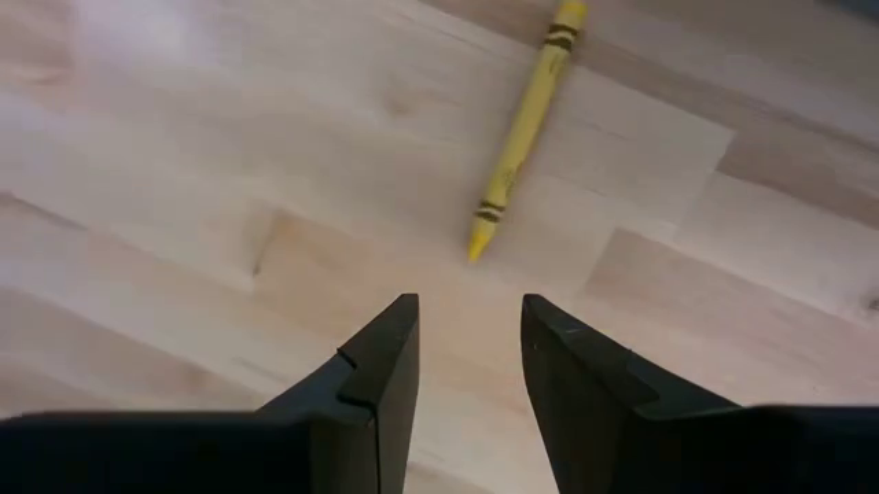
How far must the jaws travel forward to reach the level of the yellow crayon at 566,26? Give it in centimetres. approximately 6 centimetres
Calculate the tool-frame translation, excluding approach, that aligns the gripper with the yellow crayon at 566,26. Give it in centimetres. 3 centimetres right; 7 centimetres up
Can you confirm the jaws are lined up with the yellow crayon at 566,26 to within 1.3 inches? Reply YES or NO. NO
